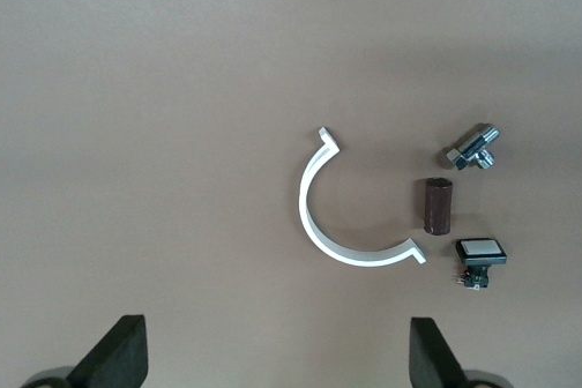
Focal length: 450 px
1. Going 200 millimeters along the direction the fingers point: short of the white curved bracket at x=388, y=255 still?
Yes
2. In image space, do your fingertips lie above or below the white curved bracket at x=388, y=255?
Below
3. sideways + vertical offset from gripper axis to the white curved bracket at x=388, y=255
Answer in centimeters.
10.9 centimeters to the right and 6.9 centimeters down
